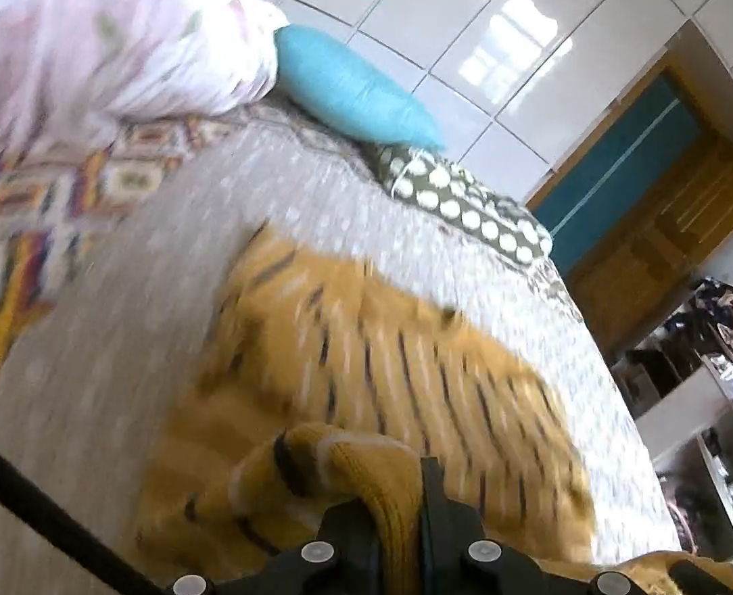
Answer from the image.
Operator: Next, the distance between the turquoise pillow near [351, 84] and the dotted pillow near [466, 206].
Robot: 13.3 inches
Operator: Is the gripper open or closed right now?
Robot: It looks closed on a fold of the fabric.
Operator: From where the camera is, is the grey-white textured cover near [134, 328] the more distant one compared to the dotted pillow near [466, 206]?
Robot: No
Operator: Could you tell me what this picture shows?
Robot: A mustard-coloured striped garment lies on a pale bed with pillows along a tiled wall, while a black gripper holds part of the fabric in the foreground.
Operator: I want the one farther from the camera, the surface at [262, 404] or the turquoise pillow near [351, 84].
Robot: The turquoise pillow near [351, 84]
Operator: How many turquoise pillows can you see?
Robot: Just one
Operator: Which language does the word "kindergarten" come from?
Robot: German
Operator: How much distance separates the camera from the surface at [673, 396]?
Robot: 63.5 inches
